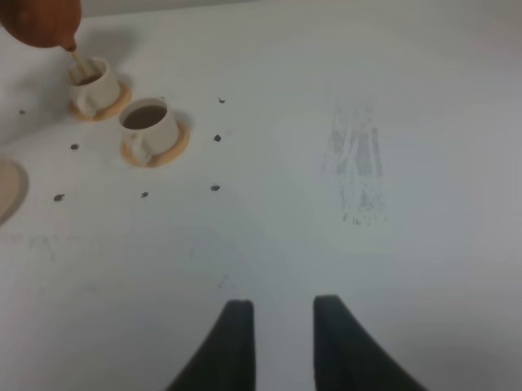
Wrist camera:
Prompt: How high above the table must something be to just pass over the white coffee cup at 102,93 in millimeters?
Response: 52 mm.

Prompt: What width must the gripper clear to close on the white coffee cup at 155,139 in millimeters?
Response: 57 mm.

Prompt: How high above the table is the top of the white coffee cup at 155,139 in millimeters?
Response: 46 mm.

